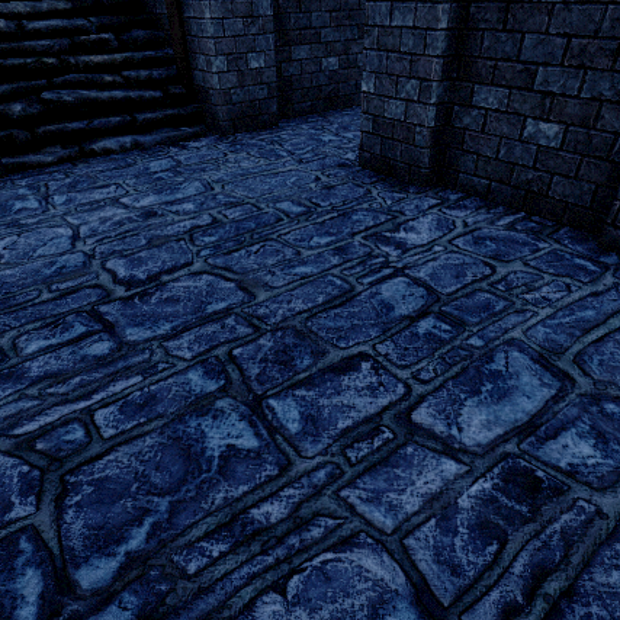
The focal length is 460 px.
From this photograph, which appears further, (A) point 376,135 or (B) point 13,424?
(A) point 376,135

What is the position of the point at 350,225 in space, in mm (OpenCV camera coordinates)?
(354, -702, 4148)

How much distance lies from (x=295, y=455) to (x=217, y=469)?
0.35 metres

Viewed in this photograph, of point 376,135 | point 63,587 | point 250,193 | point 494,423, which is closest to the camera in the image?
point 63,587

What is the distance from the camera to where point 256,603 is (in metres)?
1.47

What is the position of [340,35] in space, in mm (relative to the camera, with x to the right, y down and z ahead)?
(474, -4151, 7727)

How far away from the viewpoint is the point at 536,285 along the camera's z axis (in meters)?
3.23

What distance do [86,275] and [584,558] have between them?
3.43 meters

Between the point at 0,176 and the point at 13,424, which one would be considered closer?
the point at 13,424

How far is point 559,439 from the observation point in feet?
6.74

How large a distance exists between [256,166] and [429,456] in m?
4.46

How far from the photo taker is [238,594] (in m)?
1.49

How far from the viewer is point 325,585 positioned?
151 centimetres

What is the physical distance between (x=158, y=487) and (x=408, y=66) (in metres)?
4.33

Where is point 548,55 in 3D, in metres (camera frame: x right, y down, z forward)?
(1.83, -1.92, 3.82)

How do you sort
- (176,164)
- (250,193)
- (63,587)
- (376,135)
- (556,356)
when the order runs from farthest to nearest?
(176,164)
(376,135)
(250,193)
(556,356)
(63,587)

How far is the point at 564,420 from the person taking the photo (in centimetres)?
216

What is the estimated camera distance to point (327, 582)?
1.52 m

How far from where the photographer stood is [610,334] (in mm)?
2734

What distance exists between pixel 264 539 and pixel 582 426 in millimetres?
1558

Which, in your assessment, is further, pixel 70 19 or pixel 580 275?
pixel 70 19

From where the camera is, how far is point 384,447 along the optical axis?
203cm

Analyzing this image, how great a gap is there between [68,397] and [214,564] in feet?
4.15
